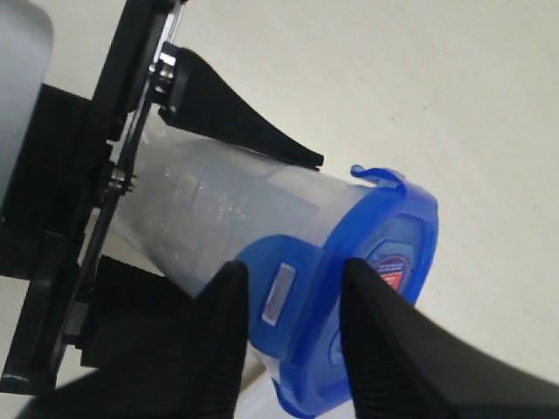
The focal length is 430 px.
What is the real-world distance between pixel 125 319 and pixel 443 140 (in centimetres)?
22.3

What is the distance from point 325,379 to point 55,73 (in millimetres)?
239

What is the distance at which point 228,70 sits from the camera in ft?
0.894

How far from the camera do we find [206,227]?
0.145 meters

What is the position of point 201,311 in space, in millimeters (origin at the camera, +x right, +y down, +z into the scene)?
(-16, 24, 87)

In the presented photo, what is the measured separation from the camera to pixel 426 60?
0.282 meters

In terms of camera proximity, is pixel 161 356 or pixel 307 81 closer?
pixel 161 356

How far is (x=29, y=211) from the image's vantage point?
11.7cm

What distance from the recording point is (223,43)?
0.273 m

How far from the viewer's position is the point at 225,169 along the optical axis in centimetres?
15.0

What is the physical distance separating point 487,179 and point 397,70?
9.1 cm

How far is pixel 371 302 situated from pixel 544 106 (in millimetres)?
263

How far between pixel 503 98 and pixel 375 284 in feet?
0.781

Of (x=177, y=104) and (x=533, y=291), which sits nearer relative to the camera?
(x=177, y=104)

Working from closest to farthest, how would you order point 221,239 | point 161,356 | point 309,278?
point 161,356
point 309,278
point 221,239

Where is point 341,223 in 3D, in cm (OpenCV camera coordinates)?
(1.7, 0.8, 11.7)

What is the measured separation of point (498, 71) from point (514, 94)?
0.019m

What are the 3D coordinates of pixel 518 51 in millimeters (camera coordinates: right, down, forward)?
(158, -93, 287)

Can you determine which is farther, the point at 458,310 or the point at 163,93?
the point at 458,310

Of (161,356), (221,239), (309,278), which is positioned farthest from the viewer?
(221,239)

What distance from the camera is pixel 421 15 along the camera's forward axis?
0.284 meters

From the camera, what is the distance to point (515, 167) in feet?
0.925

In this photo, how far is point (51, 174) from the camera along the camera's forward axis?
0.116 metres
